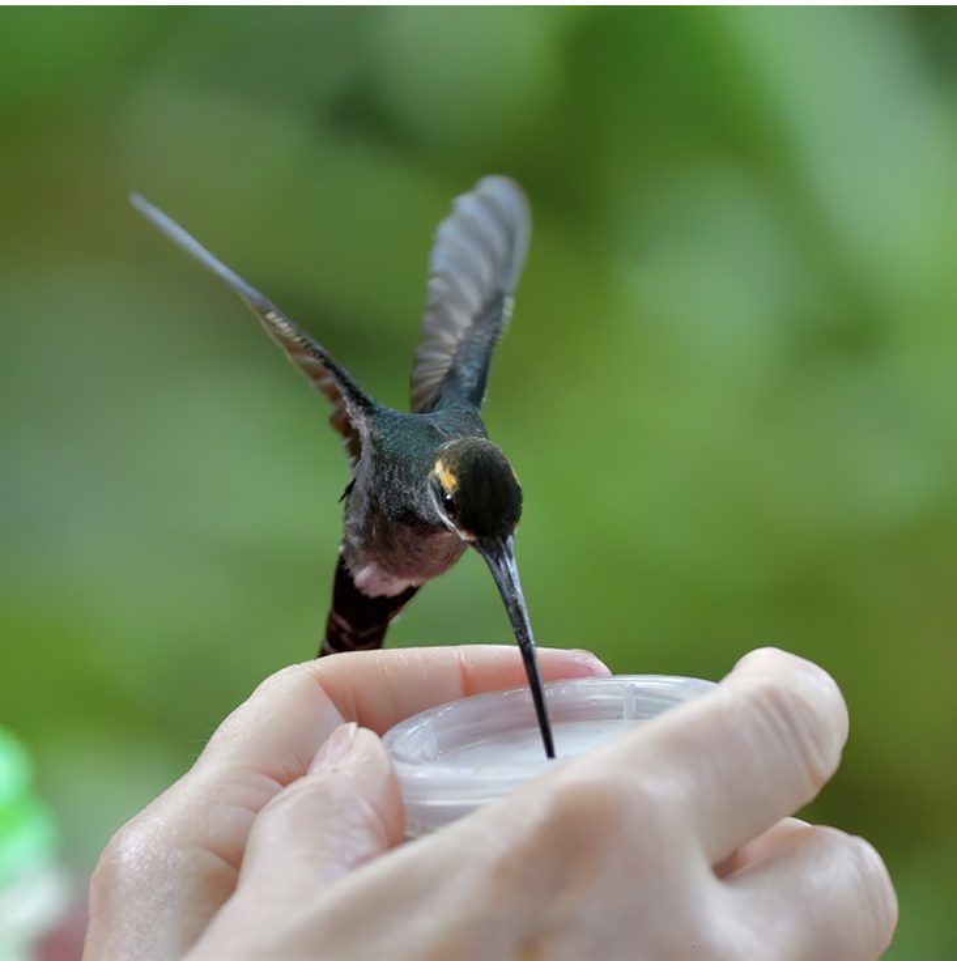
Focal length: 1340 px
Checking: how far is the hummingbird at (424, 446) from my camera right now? 25.5 cm.
